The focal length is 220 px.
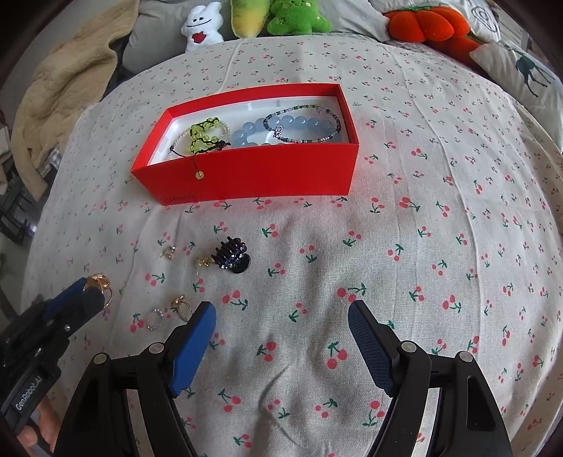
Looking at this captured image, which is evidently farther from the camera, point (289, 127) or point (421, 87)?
point (421, 87)

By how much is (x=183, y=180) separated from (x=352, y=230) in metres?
0.135

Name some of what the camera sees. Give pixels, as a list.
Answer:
- gold rings [100,283]

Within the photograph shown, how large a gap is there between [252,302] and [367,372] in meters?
0.088

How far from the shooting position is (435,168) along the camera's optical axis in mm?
167

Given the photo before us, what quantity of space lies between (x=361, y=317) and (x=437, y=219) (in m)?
0.116

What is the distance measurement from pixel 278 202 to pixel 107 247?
18.2cm

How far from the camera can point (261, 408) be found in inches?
4.16

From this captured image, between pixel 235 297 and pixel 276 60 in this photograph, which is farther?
pixel 276 60

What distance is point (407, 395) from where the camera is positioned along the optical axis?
0.153 feet

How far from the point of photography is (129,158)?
0.221m

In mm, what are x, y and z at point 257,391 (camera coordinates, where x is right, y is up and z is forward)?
(-16, -89, 112)

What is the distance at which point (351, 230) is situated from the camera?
0.492 ft

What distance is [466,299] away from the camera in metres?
0.115

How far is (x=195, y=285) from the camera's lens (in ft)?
0.495

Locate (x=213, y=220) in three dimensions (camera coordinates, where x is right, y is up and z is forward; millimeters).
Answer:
(-57, 22, 170)

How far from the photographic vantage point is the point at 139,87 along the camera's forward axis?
0.299 metres

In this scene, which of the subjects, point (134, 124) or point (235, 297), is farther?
point (134, 124)
